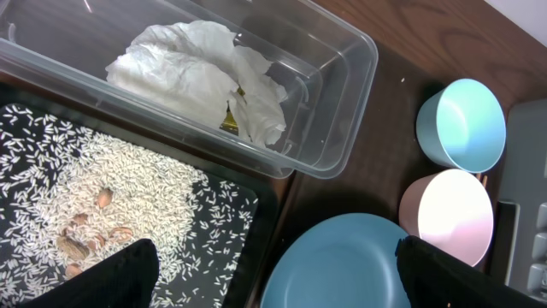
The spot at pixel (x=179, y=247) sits 272 mm from the camera.
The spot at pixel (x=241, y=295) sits 286 mm from the camera.
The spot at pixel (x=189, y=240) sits 275 mm from the camera.
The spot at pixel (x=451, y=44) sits 414 mm from the camera.
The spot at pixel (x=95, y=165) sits 254 mm from the camera.
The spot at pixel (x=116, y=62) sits 208 mm from the camera.
